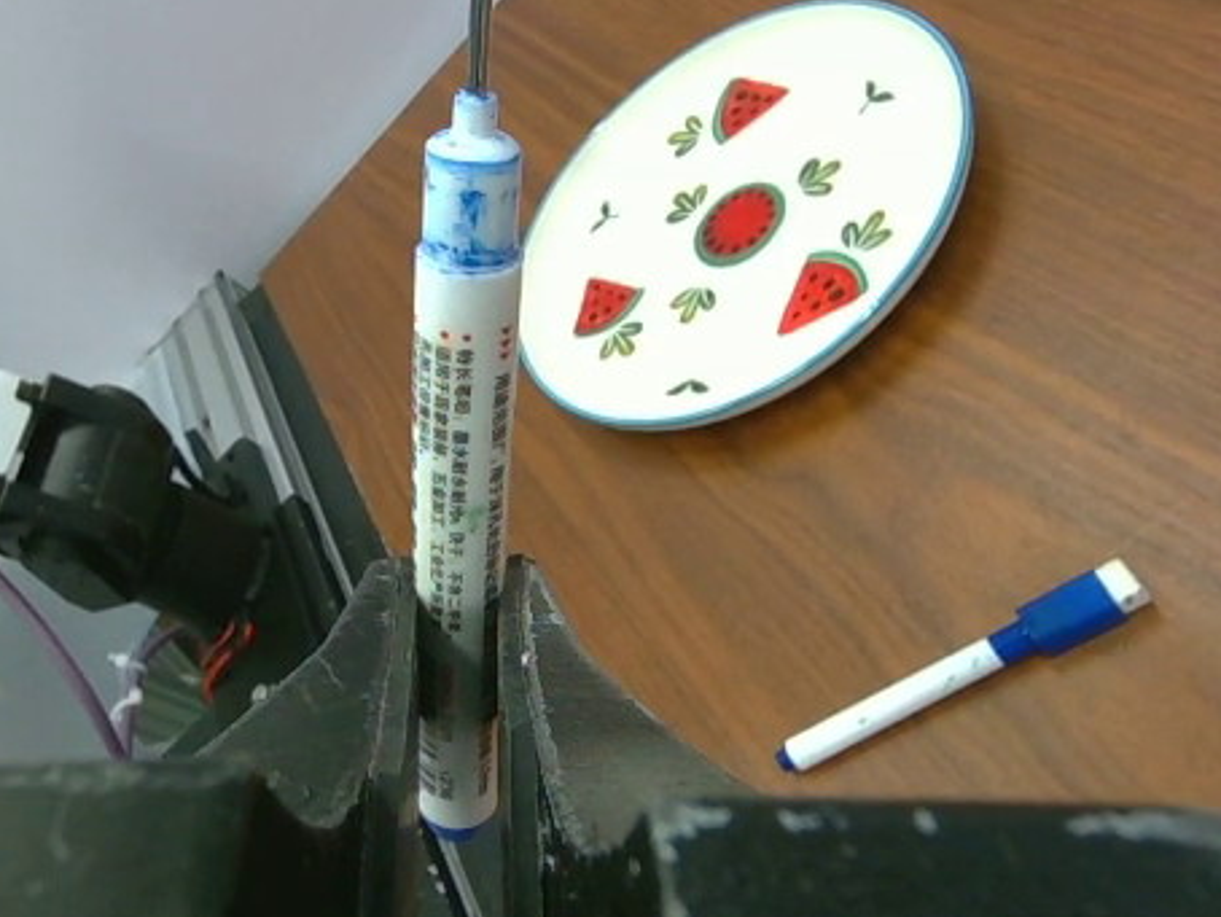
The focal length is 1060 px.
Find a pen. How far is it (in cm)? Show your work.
Position in the image: (1090, 603)
Opposite edges: (778, 761), (1139, 581)
Apparent size = √((1139 − 778)² + (761 − 581)²) = 403 px
True size ≈ 11.1 cm
Depth = focal length × true size ÷ apparent size = 1060 × 11.1 ÷ 403 = 29.2 cm
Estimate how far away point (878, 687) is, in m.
0.318
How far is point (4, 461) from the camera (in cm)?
44.0
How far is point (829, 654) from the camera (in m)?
0.333
